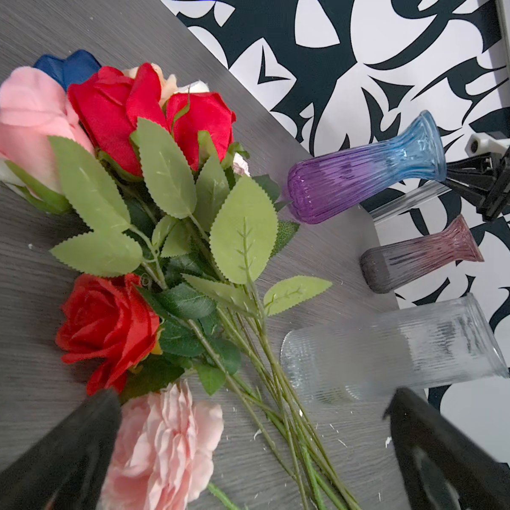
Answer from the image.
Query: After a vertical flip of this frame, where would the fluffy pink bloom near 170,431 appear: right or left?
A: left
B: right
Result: A: left
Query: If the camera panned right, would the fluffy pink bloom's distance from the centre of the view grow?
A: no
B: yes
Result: B: yes
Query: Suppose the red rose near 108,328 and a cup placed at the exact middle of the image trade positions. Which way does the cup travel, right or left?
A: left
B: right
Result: A: left
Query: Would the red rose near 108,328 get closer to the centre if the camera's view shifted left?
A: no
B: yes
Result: B: yes
